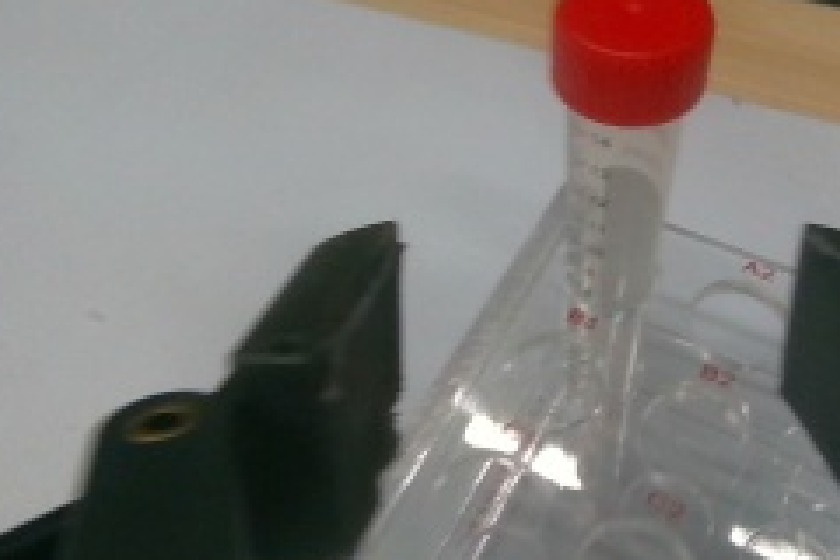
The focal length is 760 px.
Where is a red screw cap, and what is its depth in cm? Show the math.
Pixel: (631, 22)
Edges: (554, 47), (708, 47)
Size in the image = 708 - 554 = 154 px
Real size ≈ 1.9 cm
Distance from the camera = focal length * real size / size in the image = 760 * 1.9 / 154 = 9.4 cm
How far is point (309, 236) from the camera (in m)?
0.238
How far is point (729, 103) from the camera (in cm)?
27.1
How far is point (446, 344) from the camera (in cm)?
21.3
